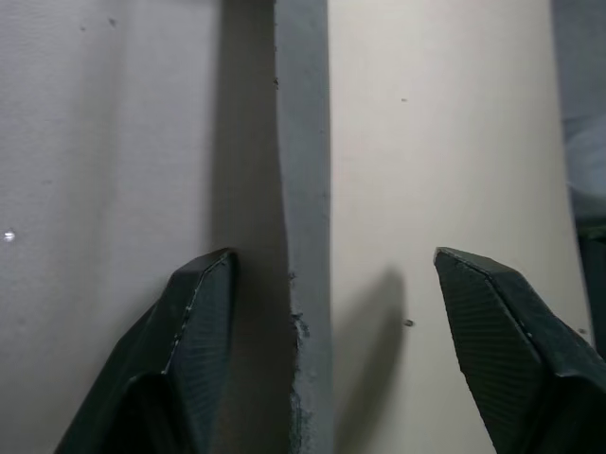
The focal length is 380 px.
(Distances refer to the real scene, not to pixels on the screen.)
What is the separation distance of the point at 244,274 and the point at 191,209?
2.3 centimetres

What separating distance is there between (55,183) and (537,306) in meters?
0.112

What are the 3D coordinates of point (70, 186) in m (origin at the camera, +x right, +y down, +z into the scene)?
(-0.060, -0.011, 0.095)

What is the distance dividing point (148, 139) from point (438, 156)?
0.095 metres

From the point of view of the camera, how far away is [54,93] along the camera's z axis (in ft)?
0.334

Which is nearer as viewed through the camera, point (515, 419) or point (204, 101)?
point (515, 419)

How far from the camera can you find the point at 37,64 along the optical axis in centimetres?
10.3

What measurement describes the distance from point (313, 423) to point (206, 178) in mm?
69

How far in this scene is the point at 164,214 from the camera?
3.95 inches

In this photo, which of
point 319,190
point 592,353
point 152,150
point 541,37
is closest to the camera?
point 592,353

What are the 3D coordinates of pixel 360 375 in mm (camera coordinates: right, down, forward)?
(17, 43, 107)

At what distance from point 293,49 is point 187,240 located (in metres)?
0.055

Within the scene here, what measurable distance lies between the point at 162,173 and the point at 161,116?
17mm

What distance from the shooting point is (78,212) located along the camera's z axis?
94 mm

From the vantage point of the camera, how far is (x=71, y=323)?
8.7 centimetres

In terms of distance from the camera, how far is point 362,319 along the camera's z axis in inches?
4.40

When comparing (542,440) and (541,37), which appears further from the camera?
(541,37)

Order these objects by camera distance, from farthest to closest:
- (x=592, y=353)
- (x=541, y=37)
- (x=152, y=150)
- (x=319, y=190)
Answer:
(x=541, y=37)
(x=152, y=150)
(x=319, y=190)
(x=592, y=353)

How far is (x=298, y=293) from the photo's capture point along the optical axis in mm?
72

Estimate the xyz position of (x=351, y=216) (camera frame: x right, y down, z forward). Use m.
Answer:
(0.016, -0.004, 0.119)

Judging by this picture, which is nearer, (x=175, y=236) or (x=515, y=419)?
(x=515, y=419)

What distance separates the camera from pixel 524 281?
0.241ft

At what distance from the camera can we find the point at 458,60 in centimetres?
14.4
